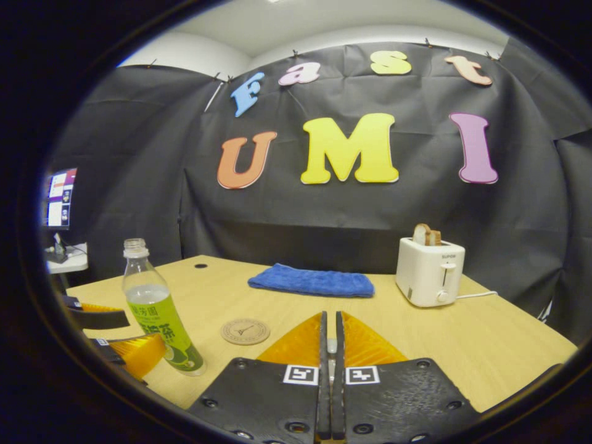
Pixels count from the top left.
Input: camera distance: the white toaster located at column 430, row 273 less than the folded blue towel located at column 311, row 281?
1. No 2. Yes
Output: 2.
